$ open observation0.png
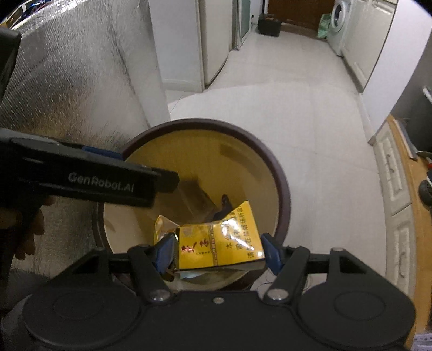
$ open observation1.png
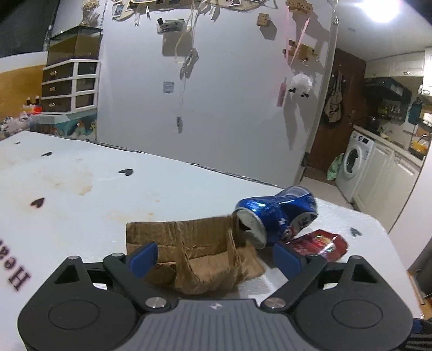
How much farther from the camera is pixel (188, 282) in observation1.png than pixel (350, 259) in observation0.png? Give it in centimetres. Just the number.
6.9

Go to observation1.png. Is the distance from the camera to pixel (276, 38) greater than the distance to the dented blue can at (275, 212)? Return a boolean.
True

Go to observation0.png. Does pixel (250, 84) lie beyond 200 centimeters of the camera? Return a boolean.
False

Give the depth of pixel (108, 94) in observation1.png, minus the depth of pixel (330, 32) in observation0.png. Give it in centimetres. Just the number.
-75.6

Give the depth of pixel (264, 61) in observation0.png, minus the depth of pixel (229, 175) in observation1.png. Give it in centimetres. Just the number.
97.2

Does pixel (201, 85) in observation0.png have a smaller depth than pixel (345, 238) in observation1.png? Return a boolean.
False

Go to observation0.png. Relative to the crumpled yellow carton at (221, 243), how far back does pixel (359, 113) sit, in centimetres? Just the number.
95.0

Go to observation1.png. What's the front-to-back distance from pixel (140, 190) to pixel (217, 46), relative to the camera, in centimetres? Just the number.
38.0

